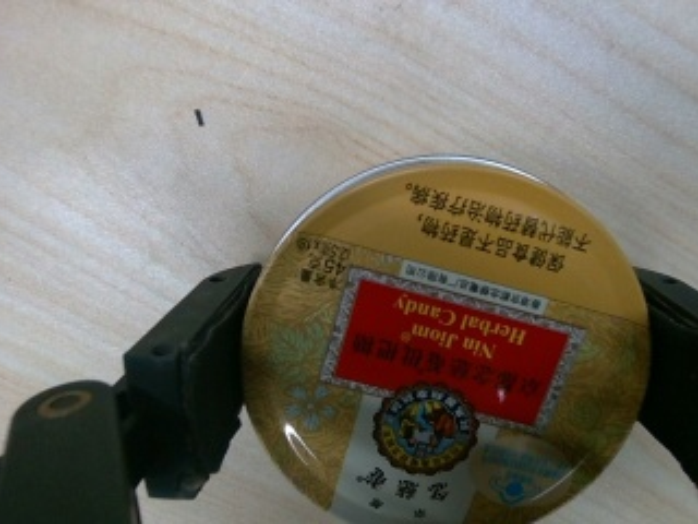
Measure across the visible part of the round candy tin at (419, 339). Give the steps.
True size ~ 5.9 cm
Opposite edges: (245, 339), (646, 339)
Size in the image = 646 - 245 = 401 px
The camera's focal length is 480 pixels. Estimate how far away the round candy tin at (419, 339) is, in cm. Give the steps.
Distance from the camera = focal length * true size / size in the image = 480 * 5.9 / 401 = 7.1 cm
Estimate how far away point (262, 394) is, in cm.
7.1
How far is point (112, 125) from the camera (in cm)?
9.3
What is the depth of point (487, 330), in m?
0.07
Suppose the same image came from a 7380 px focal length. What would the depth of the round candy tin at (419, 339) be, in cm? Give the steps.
Distance from the camera = focal length * true size / size in the image = 7380 * 5.9 / 401 = 108.6 cm
